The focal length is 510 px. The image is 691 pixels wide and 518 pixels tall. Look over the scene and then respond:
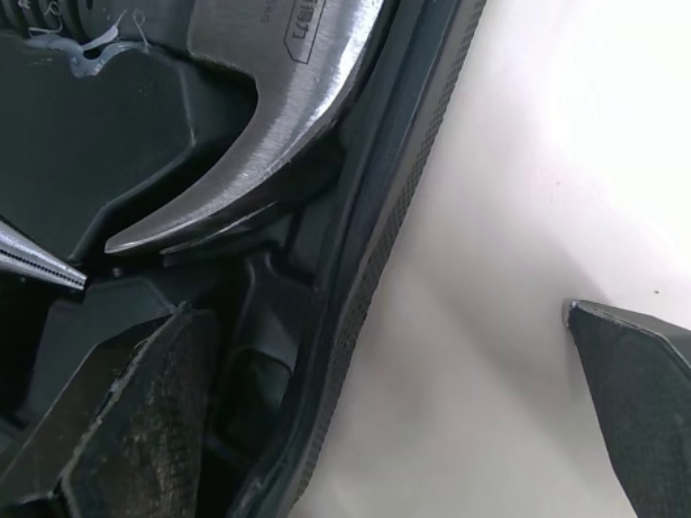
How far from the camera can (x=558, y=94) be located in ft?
0.32

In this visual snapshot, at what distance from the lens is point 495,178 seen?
3.97 inches

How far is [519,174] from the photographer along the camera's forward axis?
0.326ft

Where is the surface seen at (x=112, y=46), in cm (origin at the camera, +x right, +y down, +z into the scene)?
(-4.5, -4.1, 10.1)

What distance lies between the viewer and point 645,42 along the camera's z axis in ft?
0.30

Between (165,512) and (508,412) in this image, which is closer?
(165,512)

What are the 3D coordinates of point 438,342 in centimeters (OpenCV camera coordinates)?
(1.9, 1.7, 10.4)

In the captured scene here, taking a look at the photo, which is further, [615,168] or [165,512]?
[615,168]

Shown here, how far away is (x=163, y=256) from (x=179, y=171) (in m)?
0.02

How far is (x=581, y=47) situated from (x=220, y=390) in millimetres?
96

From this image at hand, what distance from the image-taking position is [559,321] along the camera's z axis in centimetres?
9.7

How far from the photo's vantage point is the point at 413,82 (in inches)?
3.26

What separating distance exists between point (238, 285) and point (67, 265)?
0.121 feet

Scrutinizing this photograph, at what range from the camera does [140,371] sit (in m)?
0.07

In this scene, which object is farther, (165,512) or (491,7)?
(491,7)

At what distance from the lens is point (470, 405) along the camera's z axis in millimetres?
102

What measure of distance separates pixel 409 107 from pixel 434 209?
0.090ft

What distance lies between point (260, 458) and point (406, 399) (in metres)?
0.03

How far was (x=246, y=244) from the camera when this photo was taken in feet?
0.33

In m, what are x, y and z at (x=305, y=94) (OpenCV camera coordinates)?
(-0.007, -0.027, 0.084)

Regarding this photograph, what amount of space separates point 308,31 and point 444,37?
0.02 metres
